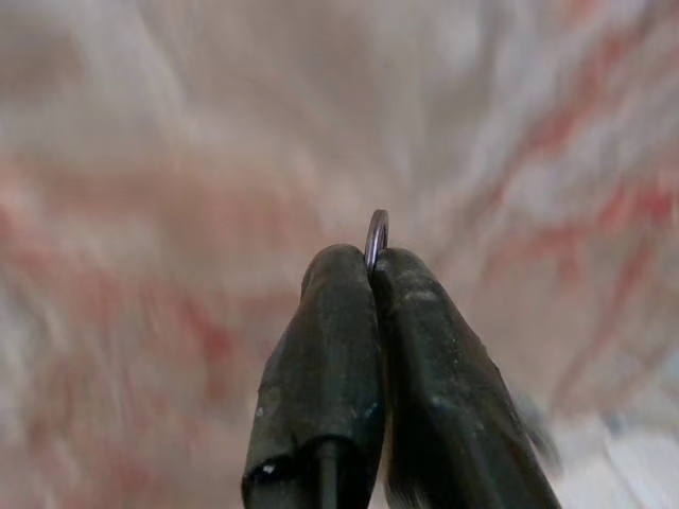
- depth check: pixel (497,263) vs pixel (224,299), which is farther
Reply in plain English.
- Probably pixel (497,263).
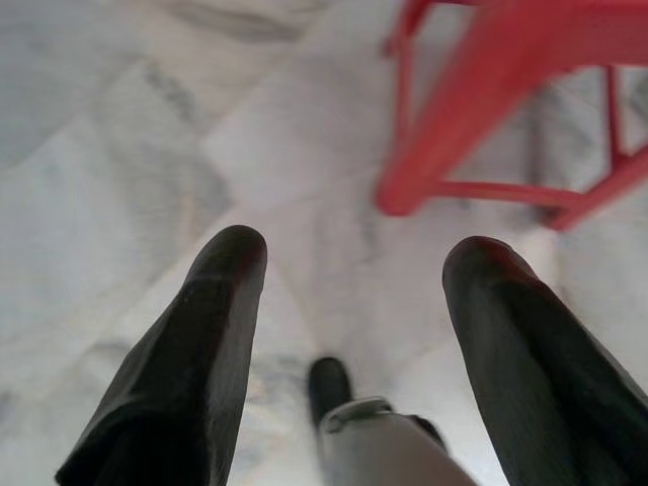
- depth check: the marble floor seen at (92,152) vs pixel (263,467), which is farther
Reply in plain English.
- Probably the marble floor seen at (92,152).
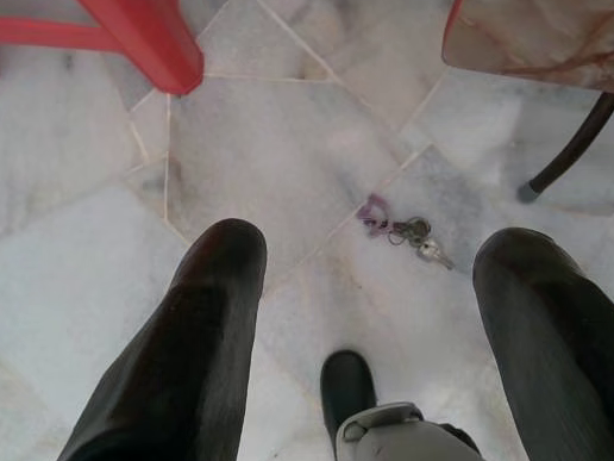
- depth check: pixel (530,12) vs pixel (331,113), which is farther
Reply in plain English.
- Probably pixel (331,113).
